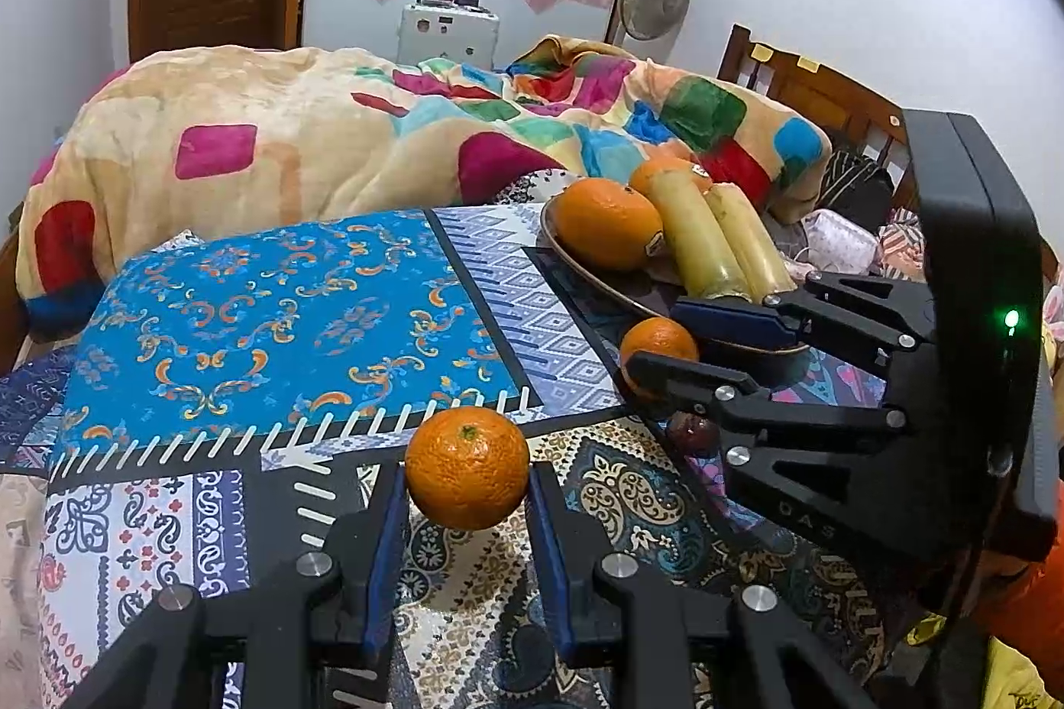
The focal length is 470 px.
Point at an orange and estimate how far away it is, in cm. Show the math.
Location: (465, 459)
Edge pixels: (405, 468), (528, 468)
Size in the image = 528 - 405 = 123 px
True size: about 3.0 cm
Depth = focal length * true size / size in the image = 470 * 3.0 / 123 = 11.5 cm
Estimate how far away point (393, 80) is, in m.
0.778
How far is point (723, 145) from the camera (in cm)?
63.4
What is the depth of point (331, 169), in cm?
44.0
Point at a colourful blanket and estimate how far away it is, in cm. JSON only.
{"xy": [219, 142], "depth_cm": 42.0}
